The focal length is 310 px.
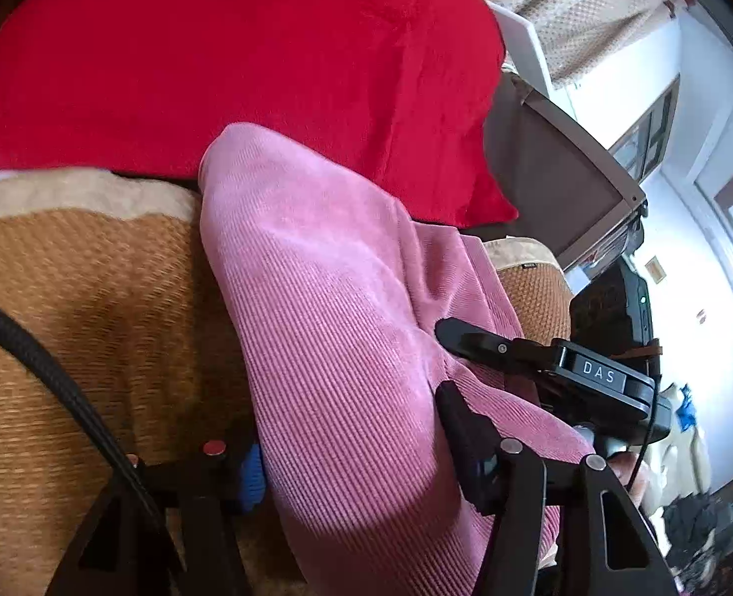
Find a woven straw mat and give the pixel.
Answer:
(86, 314)

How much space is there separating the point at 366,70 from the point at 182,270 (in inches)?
10.31

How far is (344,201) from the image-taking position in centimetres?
17.7

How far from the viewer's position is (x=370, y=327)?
0.106 meters

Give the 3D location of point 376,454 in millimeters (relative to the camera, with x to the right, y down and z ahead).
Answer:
(3, 44, 78)

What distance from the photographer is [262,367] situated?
93mm

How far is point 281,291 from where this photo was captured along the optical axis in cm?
10.7

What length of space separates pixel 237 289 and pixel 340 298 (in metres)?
0.040

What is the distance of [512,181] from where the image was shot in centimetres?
72.2

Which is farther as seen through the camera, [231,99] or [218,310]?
[231,99]

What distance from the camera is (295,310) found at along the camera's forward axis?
0.103m

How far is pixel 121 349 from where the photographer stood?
3.70 inches

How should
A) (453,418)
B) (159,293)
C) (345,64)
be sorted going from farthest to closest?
(345,64) → (159,293) → (453,418)

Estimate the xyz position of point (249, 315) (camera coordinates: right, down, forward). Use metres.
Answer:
(-0.042, 0.006, 0.102)

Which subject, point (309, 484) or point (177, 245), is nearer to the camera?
point (309, 484)

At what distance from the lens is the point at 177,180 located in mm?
184

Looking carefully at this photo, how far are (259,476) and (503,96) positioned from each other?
3.256 feet

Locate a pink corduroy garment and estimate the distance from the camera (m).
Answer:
(330, 314), 0.105 m

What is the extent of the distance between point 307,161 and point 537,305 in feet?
1.310

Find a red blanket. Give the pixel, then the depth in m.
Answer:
[260, 66], 0.191 m
